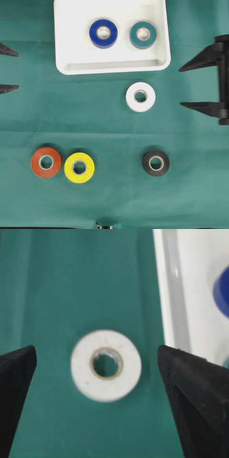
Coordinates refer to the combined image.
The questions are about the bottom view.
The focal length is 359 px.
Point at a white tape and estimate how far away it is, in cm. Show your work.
Position in the image: (106, 365)
Edges: (106, 330), (106, 401)
Size in pixels = 401 - 330 = 71 px
Real size ≈ 7.7 cm
Distance = focal length * real size / size in pixels = 359 * 7.7 / 71 = 38.9 cm
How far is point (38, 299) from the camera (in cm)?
41.0
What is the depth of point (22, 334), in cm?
39.6
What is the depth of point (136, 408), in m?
0.385
